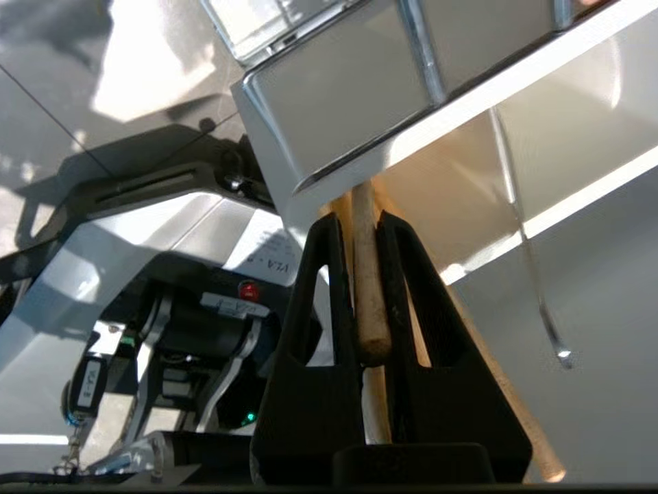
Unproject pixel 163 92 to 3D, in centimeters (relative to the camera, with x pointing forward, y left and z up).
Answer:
(67.2, 25.2, 23.5)

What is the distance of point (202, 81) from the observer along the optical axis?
2.226 ft

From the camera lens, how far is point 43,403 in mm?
620

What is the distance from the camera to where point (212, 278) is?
0.587 m

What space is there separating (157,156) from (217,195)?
0.269 metres

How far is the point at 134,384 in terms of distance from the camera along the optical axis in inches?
28.07

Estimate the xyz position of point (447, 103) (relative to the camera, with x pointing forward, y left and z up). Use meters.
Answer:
(0.141, -0.037, 0.045)

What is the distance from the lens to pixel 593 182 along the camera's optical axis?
19.1 centimetres

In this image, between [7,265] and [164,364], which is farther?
[164,364]

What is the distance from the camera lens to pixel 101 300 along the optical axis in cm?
55.4

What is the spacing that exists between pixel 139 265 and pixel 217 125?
289 mm

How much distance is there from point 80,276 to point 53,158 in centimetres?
26.8

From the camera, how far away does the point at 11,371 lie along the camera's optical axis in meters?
0.573

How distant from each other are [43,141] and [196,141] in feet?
0.743

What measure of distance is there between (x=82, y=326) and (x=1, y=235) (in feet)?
1.027

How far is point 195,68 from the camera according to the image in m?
0.666

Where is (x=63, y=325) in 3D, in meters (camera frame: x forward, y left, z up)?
(0.559, 0.341, -0.100)

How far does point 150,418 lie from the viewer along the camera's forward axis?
0.721 meters

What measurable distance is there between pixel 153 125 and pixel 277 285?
1.072 ft

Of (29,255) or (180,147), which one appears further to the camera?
(180,147)
